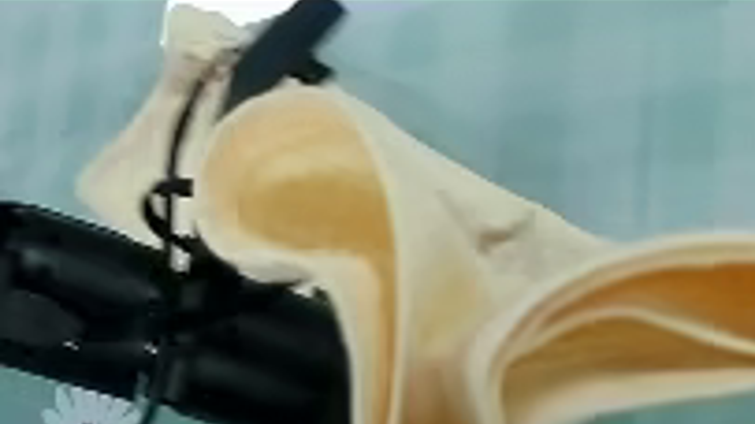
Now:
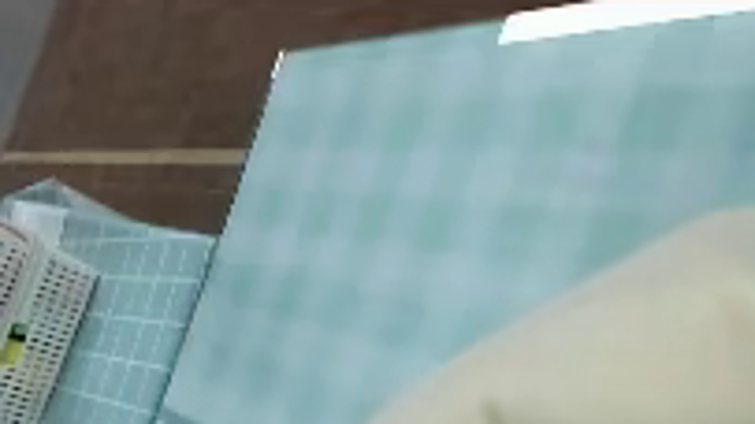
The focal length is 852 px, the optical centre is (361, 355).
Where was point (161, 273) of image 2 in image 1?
out of view
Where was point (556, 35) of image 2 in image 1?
out of view
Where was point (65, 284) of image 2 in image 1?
out of view
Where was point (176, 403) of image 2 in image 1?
out of view
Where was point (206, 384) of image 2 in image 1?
out of view
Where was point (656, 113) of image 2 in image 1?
out of view
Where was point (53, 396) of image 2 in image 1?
out of view
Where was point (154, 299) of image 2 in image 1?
out of view
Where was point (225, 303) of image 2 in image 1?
out of view
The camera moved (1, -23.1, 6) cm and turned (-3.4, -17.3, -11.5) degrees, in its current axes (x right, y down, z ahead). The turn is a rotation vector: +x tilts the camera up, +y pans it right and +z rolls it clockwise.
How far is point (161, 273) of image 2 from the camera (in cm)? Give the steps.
Same point in image 1: out of view, so can't triangulate
Estimated depth: about 96.3 cm
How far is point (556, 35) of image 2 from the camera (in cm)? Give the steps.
Same point in image 1: out of view, so can't triangulate
Estimated depth: about 59.2 cm
